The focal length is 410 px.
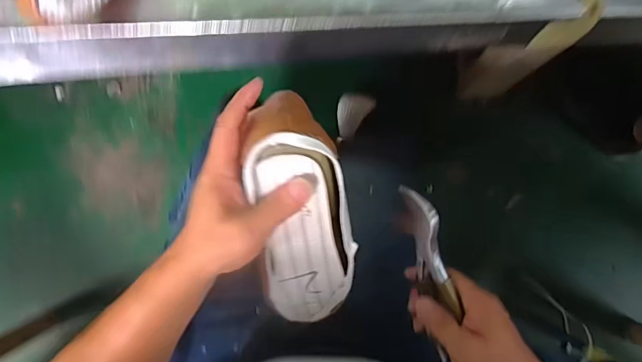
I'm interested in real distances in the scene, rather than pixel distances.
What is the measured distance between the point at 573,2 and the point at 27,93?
119.7cm

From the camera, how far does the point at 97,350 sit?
30.9cm

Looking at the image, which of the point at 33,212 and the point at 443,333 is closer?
the point at 443,333

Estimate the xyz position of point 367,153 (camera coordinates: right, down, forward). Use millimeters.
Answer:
(104, -60, 967)

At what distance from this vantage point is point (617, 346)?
0.99 m

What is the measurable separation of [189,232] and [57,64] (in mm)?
242

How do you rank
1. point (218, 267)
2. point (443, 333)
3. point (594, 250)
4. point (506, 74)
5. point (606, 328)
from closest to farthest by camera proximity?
point (218, 267), point (443, 333), point (506, 74), point (606, 328), point (594, 250)

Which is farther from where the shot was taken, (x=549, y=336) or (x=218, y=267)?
(x=549, y=336)

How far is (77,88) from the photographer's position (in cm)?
106.9

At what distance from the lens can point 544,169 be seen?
46.66 inches

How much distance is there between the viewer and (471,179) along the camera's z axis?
3.449 feet

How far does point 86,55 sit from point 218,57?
5.04 inches

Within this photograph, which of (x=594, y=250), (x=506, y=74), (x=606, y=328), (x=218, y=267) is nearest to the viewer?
(x=218, y=267)

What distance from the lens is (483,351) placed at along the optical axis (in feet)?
1.20

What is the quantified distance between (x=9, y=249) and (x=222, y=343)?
36.49 inches

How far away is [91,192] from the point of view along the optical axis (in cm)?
107.2

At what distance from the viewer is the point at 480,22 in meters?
0.39

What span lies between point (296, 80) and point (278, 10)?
0.67 metres

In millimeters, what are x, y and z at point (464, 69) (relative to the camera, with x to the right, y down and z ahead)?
(326, -253, 992)

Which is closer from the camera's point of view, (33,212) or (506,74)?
(506,74)

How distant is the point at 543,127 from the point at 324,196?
41.28 inches

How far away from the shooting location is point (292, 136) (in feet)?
0.95

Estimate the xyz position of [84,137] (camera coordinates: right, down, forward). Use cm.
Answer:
(-63.1, -11.3, 107.5)
